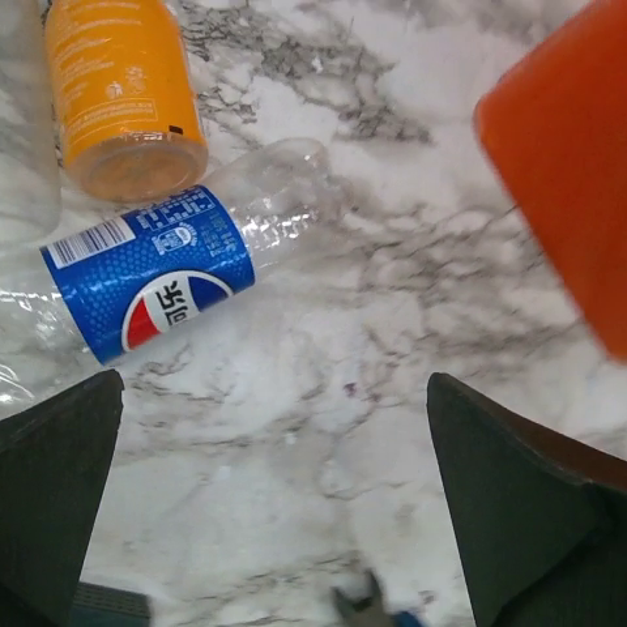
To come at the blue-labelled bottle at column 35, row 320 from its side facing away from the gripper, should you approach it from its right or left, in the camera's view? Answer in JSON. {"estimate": "left"}
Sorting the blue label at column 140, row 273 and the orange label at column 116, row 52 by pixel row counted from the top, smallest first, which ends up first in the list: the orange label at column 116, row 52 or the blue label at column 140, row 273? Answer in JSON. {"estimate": "the orange label"}
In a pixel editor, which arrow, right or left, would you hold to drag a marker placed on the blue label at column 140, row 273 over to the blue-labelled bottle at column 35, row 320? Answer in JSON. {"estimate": "left"}
